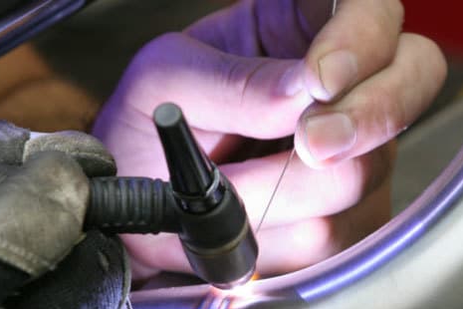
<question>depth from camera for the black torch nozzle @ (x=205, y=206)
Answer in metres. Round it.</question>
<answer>It's 0.40m away.</answer>
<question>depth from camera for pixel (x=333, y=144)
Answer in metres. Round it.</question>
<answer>It's 0.49m away.</answer>
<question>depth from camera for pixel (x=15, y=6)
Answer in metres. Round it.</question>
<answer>It's 0.48m away.</answer>
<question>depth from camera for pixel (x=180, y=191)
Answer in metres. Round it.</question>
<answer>It's 0.40m away.</answer>
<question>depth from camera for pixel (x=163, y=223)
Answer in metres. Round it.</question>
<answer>It's 0.41m away.</answer>
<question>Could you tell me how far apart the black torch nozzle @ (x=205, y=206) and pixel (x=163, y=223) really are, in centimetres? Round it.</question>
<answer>2cm or so.</answer>
